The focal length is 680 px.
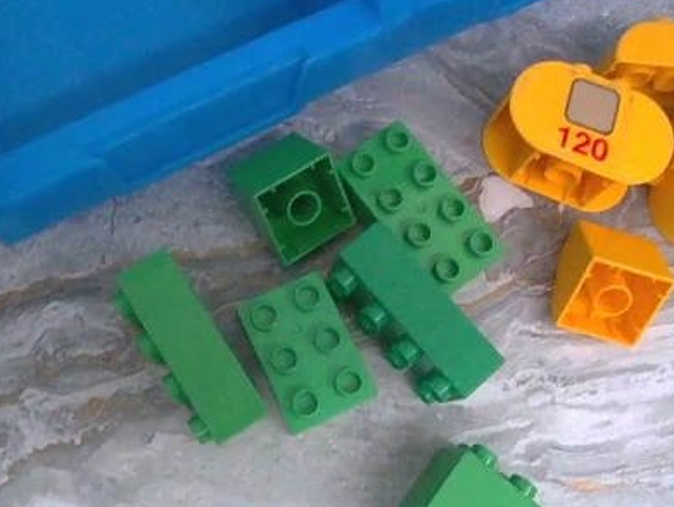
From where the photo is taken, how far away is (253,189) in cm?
23.1

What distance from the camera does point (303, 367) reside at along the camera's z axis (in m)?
0.228

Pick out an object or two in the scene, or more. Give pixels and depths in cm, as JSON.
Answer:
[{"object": "table", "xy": [14, 383], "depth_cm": 23.3}, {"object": "bin", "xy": [189, 106], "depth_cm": 21.0}, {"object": "small grey square panel", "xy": [593, 104], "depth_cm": 25.3}, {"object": "green bricks", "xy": [362, 289], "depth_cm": 23.1}, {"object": "yellow brick", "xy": [583, 141], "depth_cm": 24.8}]

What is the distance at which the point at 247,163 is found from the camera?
248mm

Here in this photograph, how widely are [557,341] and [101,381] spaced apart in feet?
0.558

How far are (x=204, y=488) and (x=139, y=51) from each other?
0.554 feet

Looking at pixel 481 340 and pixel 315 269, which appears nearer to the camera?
pixel 481 340

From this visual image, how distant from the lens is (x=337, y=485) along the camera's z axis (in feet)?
0.778

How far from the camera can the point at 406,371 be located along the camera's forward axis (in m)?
0.250

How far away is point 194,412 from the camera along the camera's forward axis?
21.8 centimetres

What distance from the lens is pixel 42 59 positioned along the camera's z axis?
10.34 inches

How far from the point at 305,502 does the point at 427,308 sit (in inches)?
3.18

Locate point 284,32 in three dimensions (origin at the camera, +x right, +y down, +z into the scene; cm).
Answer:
(-1.7, -7.0, 21.9)

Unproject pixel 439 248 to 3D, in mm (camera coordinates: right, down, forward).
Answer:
(37, -2, 245)

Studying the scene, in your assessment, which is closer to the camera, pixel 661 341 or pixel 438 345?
pixel 438 345

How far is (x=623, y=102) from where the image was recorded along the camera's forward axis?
0.835 ft

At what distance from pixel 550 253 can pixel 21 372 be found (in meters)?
0.203

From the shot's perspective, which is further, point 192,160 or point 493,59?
point 493,59
